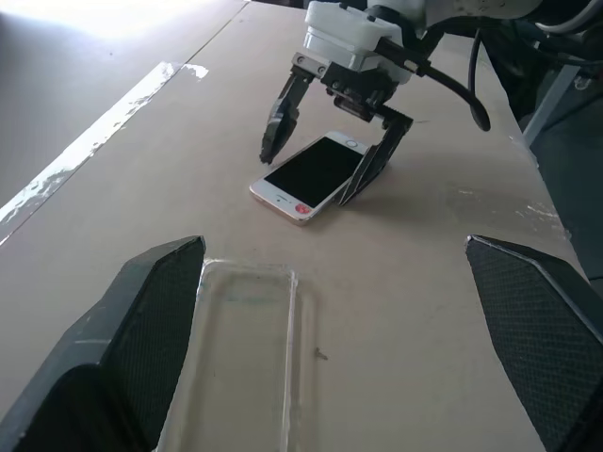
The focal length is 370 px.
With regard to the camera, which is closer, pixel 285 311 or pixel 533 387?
pixel 533 387

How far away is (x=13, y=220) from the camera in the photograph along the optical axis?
0.761ft

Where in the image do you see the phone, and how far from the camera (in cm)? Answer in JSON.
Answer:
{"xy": [313, 174], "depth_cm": 29.8}

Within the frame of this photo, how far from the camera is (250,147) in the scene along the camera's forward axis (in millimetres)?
318

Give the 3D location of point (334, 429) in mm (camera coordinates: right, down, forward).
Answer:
(15, 95, 173)

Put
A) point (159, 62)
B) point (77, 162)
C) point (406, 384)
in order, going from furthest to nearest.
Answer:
point (159, 62) → point (77, 162) → point (406, 384)

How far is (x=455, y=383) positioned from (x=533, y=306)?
142mm

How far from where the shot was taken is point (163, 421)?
0.231 ft

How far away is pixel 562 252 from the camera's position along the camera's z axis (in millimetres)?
274

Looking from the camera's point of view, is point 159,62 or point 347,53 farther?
point 159,62

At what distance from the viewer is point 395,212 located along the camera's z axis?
284 mm

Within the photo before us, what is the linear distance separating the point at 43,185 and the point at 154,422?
25.2 cm

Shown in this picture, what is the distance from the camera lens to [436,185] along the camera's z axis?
1.029 feet

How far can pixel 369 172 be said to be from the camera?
0.28 metres

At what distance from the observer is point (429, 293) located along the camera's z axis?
23.4 cm

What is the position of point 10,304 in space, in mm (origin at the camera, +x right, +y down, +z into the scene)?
(-154, 41, 193)

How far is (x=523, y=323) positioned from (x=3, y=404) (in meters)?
0.21

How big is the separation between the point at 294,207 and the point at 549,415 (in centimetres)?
21.5
